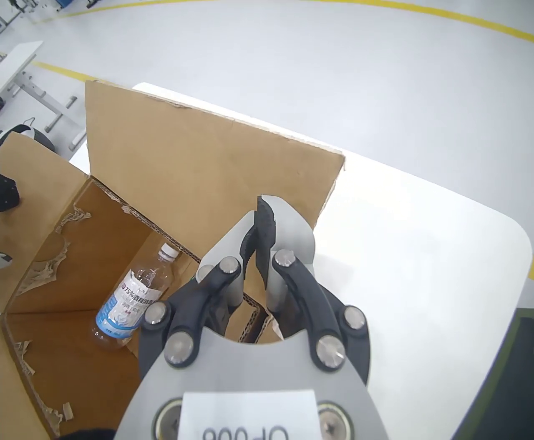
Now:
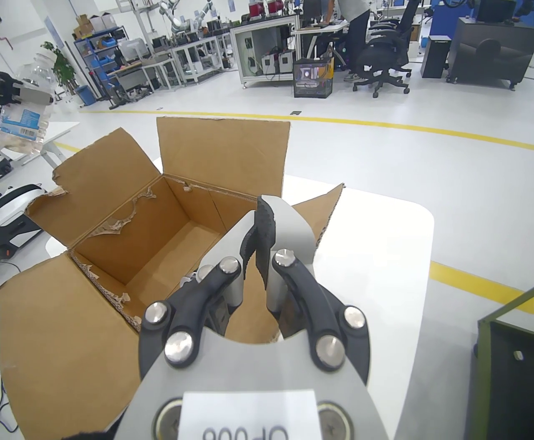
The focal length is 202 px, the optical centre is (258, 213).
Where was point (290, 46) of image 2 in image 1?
out of view
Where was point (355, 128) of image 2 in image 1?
[411, 19]
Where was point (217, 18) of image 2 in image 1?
out of view
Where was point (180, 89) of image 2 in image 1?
out of view
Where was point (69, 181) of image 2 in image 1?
out of view
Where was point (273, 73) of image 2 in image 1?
out of view
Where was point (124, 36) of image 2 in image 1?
out of view
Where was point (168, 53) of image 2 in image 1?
out of view
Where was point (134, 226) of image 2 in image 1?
[77, 257]
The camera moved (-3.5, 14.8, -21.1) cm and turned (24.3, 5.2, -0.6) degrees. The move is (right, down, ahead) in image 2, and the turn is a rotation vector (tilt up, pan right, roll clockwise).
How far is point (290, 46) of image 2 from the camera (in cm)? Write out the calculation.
Match in image 1: out of view, so can't triangulate
Depth by eye ~ 302.7 cm
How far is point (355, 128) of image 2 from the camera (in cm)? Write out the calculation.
Match in image 1: (411, 19)
Lens distortion: too large to triangulate
Depth by eye ~ 186.4 cm
